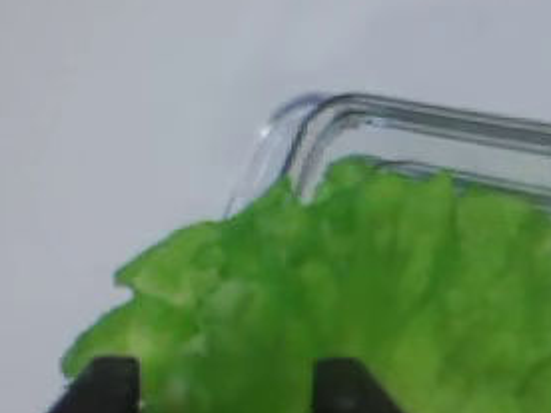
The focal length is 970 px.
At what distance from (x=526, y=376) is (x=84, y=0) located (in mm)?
213

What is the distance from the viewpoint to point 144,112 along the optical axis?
0.280 m

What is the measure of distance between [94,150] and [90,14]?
51 millimetres

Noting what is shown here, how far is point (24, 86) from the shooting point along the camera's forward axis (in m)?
0.308

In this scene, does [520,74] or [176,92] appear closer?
[520,74]

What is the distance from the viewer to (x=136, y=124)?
279 mm

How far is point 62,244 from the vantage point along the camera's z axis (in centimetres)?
27.5

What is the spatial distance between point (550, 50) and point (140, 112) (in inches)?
4.51

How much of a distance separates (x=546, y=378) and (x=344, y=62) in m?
0.128

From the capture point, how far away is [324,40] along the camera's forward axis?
0.855 feet

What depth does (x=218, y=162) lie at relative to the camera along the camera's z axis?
26.1 cm

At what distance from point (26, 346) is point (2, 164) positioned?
2.50 inches

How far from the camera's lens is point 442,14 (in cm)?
24.6

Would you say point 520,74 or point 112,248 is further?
point 112,248

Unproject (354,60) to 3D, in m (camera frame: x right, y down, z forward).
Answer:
(0.020, -0.037, 0.253)

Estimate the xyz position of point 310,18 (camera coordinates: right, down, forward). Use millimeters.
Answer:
(9, -51, 266)

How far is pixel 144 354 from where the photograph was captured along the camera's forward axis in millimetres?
125

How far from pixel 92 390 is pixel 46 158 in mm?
196

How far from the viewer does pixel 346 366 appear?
116mm

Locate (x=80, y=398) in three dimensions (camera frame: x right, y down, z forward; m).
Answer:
(-0.021, 0.020, 0.102)
